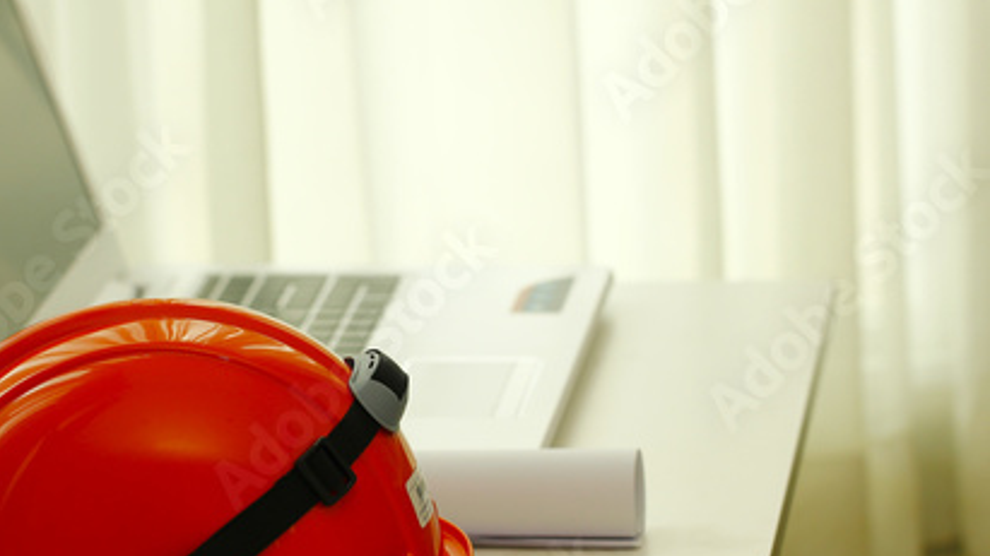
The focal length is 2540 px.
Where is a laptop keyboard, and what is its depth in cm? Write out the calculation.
Position in the image: (311, 302)
Edges: (201, 287), (381, 314)
Apparent size = √((381 - 201)² + (314 - 287)²) = 182 px
Actual size ≈ 11.5 cm
Depth = focal length × actual size / apparent size = 2540 × 11.5 / 182 = 160.5 cm
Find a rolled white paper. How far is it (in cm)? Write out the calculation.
Position in the image: (540, 494)
Edges: (429, 487), (644, 504)
Apparent size = √((644 - 429)² + (504 - 487)²) = 216 px
Actual size ≈ 10.6 cm
Depth = focal length × actual size / apparent size = 2540 × 10.6 / 216 = 124.6 cm
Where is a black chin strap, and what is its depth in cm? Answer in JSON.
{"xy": [266, 513], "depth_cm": 106.7}
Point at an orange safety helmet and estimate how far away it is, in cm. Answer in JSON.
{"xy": [160, 509], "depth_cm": 106.3}
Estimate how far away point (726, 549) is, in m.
1.228
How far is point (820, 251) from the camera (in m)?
2.167
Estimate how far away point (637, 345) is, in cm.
156.1
